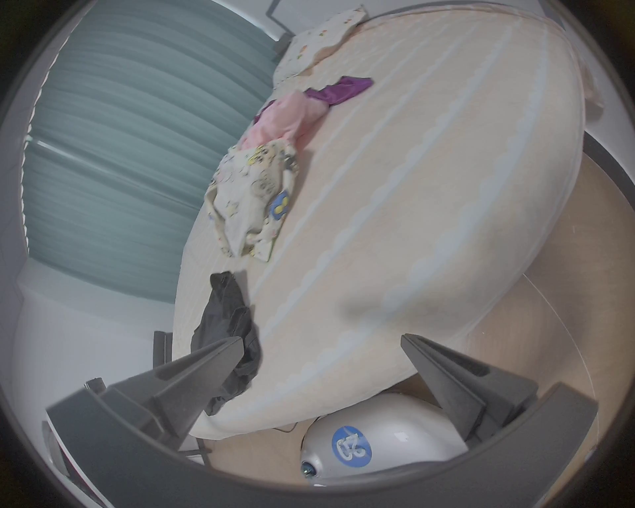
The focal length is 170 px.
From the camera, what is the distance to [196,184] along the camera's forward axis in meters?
1.342

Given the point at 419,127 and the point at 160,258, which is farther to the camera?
the point at 160,258

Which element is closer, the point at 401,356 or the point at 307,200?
the point at 401,356

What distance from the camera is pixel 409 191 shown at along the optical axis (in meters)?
0.135

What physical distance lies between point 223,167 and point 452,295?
1.076 feet

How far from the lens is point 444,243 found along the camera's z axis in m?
0.107

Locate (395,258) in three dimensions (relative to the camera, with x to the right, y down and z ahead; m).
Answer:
(0.063, 0.003, 0.130)

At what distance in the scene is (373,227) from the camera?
15.1cm

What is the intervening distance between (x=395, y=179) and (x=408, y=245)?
6.8cm

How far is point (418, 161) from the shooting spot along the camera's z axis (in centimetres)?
13.4

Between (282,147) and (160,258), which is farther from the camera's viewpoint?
(160,258)

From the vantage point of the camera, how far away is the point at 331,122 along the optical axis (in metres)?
0.256

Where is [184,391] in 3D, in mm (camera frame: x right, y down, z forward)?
(-48, 49, 41)

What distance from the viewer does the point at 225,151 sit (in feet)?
4.206

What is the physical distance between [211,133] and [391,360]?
179.3cm

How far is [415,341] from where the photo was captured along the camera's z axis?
0.074 meters

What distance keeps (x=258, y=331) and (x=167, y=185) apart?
179.2cm

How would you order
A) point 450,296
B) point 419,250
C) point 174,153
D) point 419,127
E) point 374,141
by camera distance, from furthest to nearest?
point 174,153, point 374,141, point 419,127, point 419,250, point 450,296

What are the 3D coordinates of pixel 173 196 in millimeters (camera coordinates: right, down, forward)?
(-1375, -553, 1299)

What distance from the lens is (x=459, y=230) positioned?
0.333ft

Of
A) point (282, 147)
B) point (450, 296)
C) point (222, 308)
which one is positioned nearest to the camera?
point (450, 296)

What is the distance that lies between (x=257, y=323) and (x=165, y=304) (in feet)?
9.234

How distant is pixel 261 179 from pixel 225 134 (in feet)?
5.018
